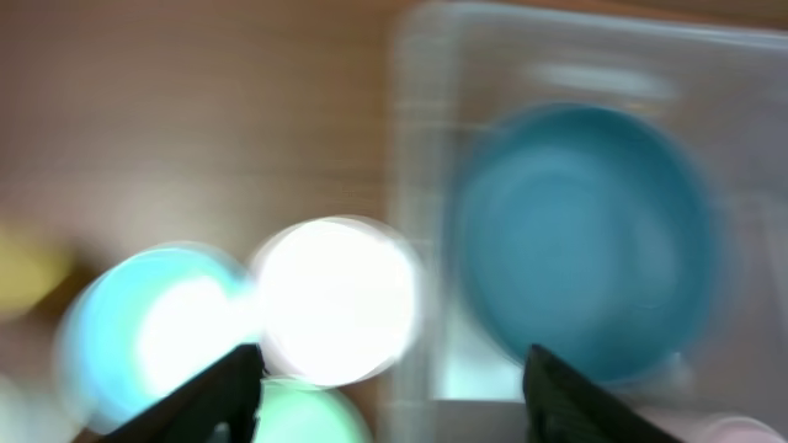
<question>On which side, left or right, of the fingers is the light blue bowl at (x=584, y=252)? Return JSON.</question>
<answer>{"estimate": "right"}</answer>
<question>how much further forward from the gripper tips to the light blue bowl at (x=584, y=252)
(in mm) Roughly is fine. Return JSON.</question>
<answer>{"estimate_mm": 212}</answer>
